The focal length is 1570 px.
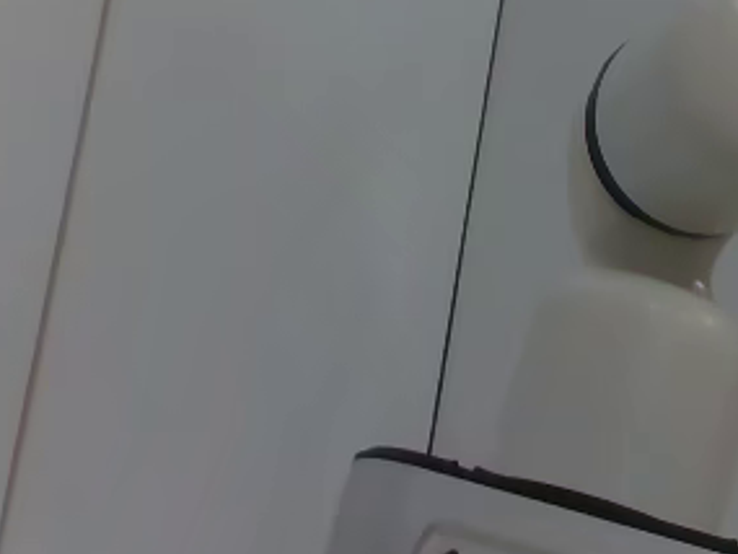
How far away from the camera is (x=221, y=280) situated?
80.6 cm

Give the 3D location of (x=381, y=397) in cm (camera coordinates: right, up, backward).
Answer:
(0.8, -7.4, -96.3)

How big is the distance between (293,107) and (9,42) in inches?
8.66

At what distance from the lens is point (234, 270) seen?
815 millimetres

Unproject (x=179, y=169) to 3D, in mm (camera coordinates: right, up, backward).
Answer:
(-92, 52, -768)

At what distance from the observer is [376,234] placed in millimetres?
941

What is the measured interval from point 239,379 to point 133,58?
187mm

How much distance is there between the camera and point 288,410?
87.3 centimetres

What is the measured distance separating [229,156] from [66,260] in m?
0.13

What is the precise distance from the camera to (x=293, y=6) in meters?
0.84

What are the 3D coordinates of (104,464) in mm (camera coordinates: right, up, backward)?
(-122, -87, -738)

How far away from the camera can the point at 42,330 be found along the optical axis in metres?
0.69

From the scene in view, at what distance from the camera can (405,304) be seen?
980 mm

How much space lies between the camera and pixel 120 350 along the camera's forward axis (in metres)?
0.74

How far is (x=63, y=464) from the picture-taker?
0.71 m
